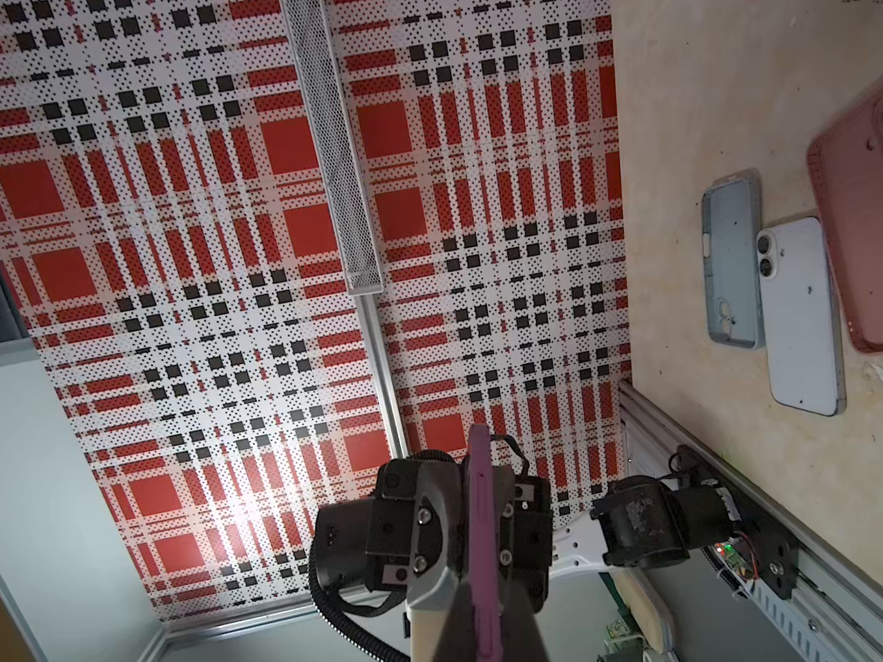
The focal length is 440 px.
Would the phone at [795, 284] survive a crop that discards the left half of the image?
Yes
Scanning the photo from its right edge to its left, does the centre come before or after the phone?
After
